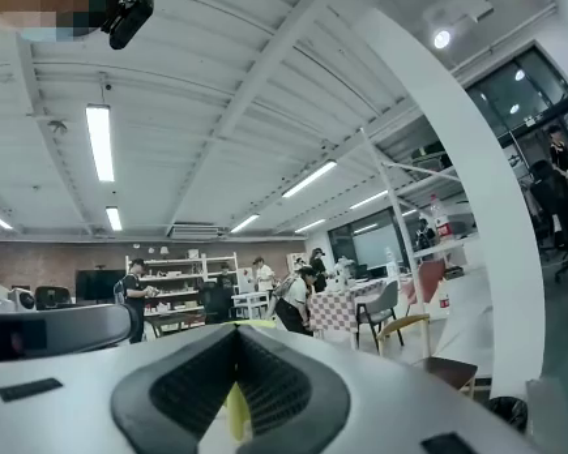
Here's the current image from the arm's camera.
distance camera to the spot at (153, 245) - 4.452 meters
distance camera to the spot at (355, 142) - 2.950 meters
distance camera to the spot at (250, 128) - 2.369 meters
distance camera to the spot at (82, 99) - 1.076 meters
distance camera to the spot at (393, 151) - 1.646 meters
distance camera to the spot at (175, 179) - 2.925 meters
